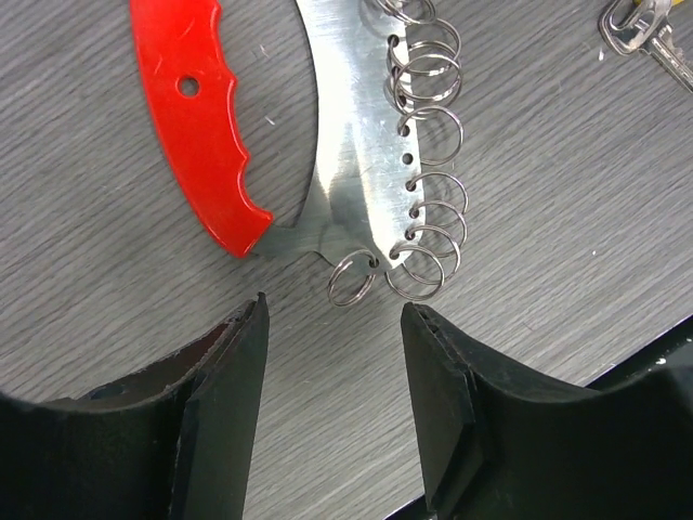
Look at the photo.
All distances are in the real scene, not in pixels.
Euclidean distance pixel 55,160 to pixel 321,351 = 11.6 cm.
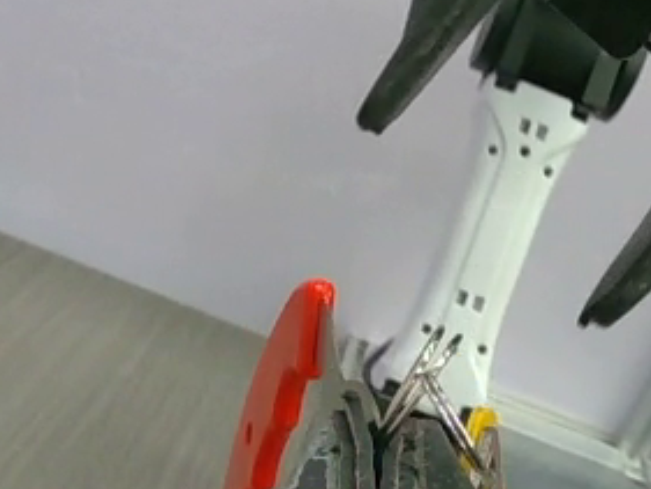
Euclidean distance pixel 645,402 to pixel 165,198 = 48.6 cm.
